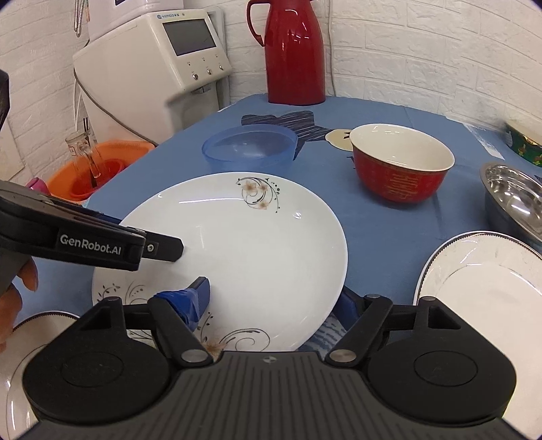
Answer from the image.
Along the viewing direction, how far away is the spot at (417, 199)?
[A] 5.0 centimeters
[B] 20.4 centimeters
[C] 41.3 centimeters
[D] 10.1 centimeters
B

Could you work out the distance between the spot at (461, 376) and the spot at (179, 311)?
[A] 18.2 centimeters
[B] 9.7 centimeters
B

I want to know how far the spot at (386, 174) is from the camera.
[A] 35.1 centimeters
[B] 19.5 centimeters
B

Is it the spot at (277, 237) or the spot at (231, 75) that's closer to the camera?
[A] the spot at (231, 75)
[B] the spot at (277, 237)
B

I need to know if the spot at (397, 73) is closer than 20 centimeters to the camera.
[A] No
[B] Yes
A

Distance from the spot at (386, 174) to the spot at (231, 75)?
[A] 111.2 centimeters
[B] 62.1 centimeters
B

